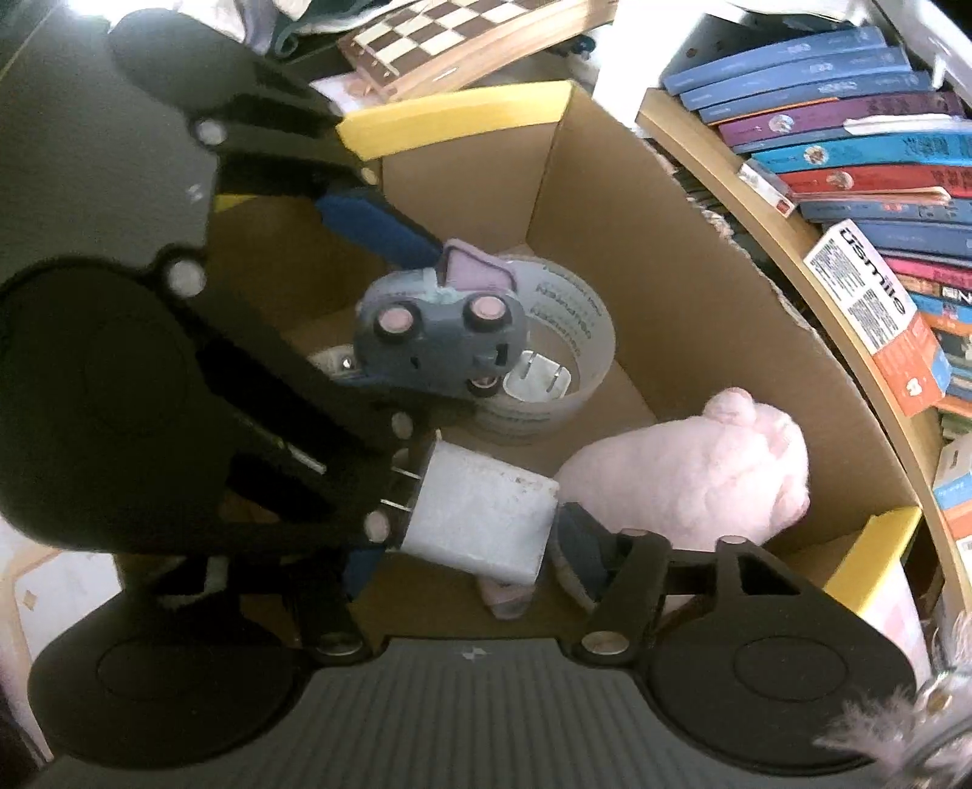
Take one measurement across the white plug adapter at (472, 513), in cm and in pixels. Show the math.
Physical size ~ 4.4 cm
Edge pixels: (419, 495), (547, 538)
Size in the image = sqrt((547 - 419)**2 + (538 - 495)**2) = 135 px
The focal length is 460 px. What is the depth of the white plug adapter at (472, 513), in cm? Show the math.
Distance from the camera = focal length * physical size / size in the image = 460 * 4.4 / 135 = 15.0 cm
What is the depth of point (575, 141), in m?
0.191
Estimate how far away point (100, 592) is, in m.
0.163
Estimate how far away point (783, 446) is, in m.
0.121
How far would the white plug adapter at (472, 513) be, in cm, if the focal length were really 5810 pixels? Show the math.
Distance from the camera = focal length * physical size / size in the image = 5810 * 4.4 / 135 = 189.4 cm
